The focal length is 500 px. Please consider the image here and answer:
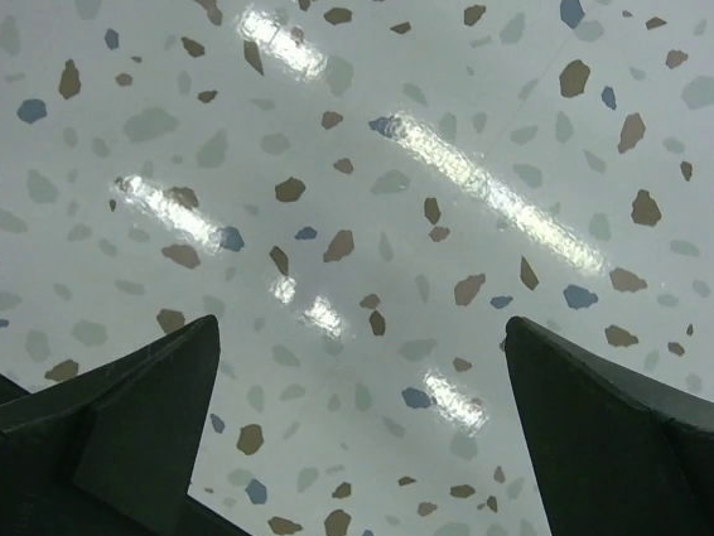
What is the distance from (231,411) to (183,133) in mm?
153

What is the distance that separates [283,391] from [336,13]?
0.658 feet

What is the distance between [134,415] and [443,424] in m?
0.209

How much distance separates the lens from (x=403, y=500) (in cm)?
28.1

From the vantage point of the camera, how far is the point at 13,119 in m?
0.261

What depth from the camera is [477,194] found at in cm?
25.8

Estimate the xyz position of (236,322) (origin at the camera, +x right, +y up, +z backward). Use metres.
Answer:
(-0.065, -0.029, -0.271)

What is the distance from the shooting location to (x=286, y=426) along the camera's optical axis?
27.8cm

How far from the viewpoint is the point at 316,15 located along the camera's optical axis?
24.9 cm

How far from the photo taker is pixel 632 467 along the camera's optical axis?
0.079 meters

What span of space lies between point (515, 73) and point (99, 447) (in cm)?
24.4

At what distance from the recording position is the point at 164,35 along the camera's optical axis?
0.253 meters

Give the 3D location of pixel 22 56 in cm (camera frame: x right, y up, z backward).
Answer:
(-17.3, 10.9, -25.7)

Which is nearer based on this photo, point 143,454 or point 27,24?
point 143,454

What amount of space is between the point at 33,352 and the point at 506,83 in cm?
29.4

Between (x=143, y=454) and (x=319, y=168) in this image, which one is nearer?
(x=143, y=454)

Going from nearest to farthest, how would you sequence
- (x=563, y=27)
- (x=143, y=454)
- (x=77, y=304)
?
1. (x=143, y=454)
2. (x=563, y=27)
3. (x=77, y=304)

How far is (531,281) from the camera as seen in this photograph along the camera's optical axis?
0.862 ft

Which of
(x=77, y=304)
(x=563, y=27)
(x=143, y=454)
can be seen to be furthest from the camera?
(x=77, y=304)

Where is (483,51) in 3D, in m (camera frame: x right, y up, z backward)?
(0.064, 0.110, -0.248)

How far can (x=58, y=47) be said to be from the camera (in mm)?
255

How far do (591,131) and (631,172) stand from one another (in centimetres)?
3.0
